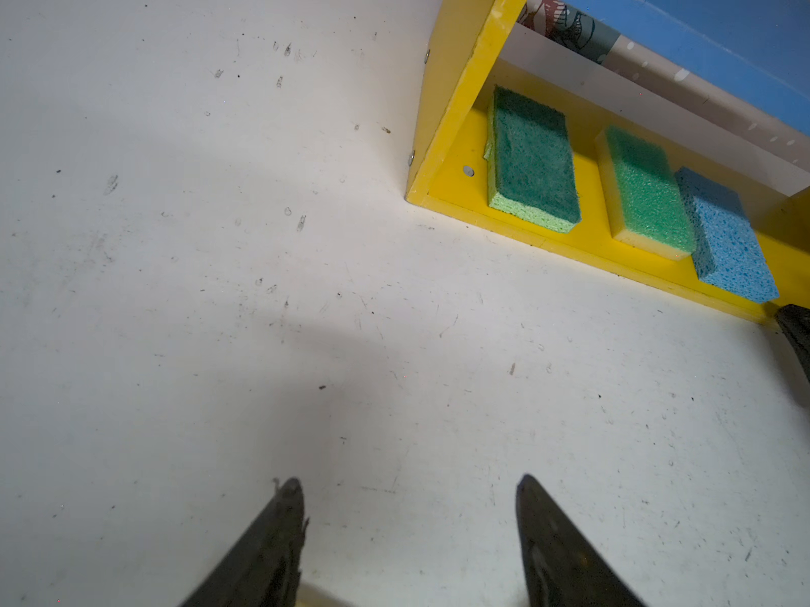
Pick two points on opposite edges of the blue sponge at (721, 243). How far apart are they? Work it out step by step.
Real size ≈ 13.0 cm
Edges: (691, 170), (744, 297)
Apparent size = √((744 - 691)² + (297 - 170)²) = 138 px
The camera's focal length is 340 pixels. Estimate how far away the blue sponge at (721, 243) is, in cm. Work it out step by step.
Depth = focal length · real size / apparent size = 340 · 13.0 / 138 = 32.0 cm
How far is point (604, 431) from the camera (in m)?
0.221
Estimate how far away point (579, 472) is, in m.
0.204
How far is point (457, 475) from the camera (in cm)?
18.0
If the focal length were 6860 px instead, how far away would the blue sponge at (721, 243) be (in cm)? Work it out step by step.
Depth = focal length · real size / apparent size = 6860 · 13.0 / 138 = 646.2 cm
